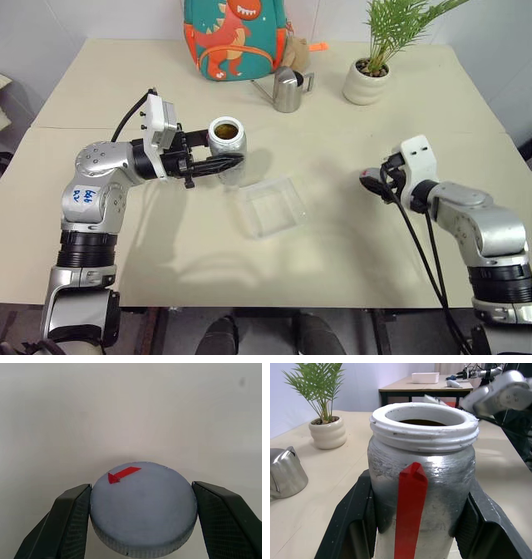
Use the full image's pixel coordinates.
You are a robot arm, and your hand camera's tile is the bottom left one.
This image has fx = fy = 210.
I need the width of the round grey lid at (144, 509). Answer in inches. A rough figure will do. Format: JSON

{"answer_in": 2}

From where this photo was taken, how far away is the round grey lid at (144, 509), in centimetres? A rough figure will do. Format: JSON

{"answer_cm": 9}

